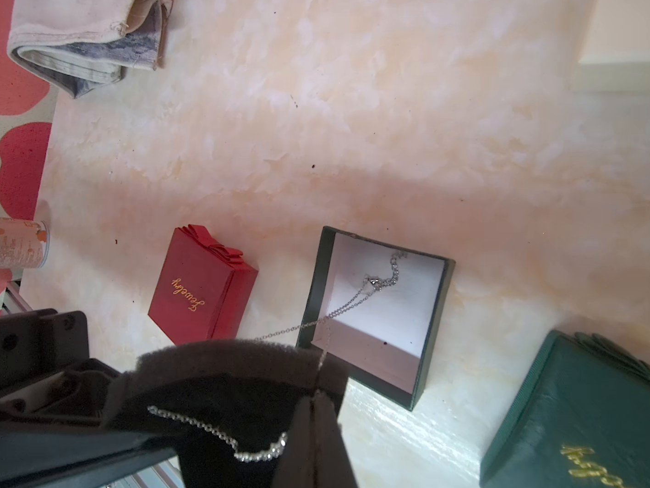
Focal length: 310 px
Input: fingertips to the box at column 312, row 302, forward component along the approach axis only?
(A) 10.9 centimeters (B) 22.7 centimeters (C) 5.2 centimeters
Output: A
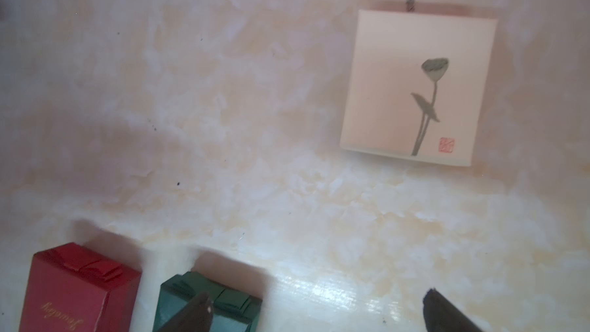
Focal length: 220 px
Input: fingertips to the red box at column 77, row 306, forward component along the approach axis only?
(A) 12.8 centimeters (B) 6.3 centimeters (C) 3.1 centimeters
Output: B
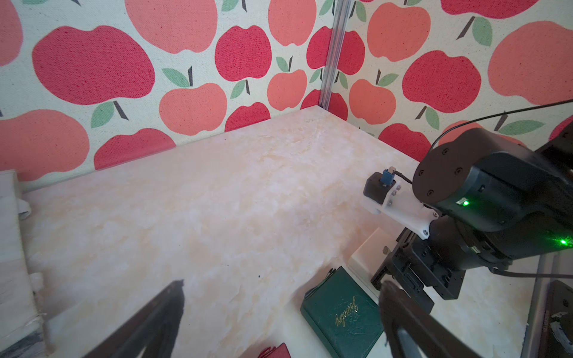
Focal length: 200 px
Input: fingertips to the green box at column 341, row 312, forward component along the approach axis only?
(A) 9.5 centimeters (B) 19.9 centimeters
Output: A
